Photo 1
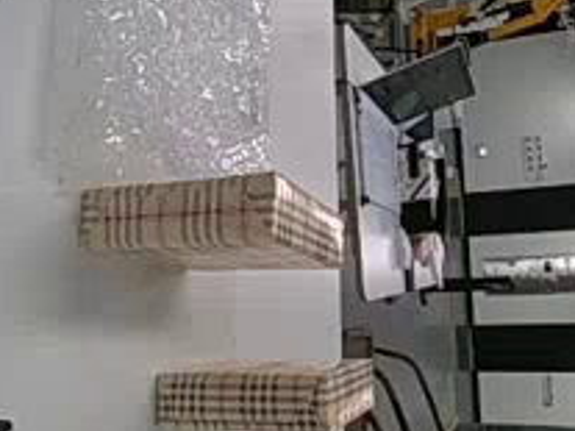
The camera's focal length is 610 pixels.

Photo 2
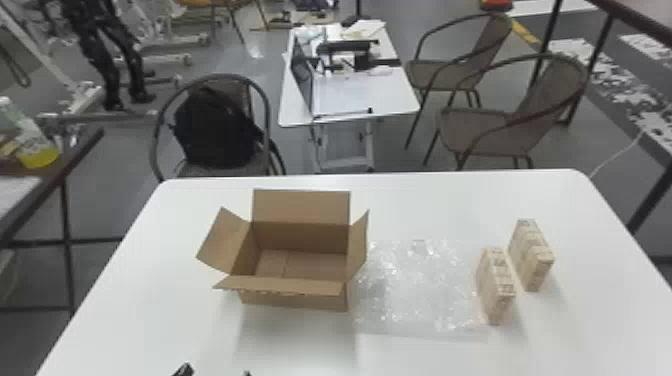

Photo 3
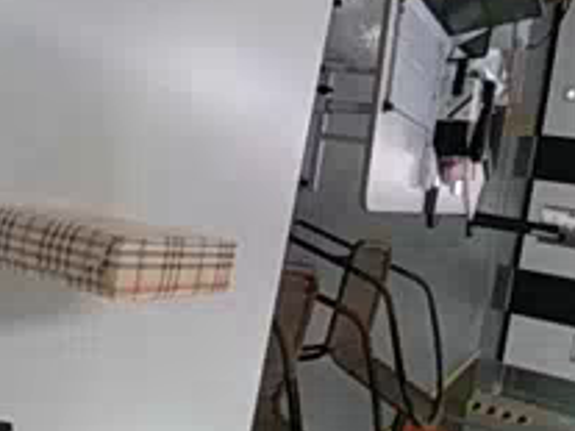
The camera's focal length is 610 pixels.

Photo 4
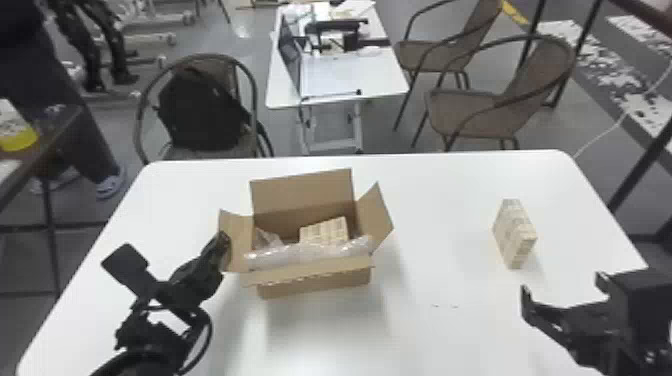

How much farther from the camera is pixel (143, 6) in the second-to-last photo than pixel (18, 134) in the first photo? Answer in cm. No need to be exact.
14 centimeters
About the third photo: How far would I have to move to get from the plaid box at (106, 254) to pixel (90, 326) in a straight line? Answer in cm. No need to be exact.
about 16 centimeters
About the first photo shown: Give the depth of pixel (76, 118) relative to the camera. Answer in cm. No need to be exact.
about 29 centimeters
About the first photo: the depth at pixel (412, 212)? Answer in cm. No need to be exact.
about 160 centimeters
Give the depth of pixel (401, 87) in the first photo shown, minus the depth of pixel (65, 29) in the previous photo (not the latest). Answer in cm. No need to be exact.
100 centimeters
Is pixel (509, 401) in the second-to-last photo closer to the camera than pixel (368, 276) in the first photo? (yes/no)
no
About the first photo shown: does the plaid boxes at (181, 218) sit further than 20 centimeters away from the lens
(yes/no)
yes
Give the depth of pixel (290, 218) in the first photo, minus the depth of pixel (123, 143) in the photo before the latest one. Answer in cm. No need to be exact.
-14 centimeters
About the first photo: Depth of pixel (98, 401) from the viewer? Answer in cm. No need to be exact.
about 30 centimeters
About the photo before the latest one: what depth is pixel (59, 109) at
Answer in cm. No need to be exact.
about 36 centimeters
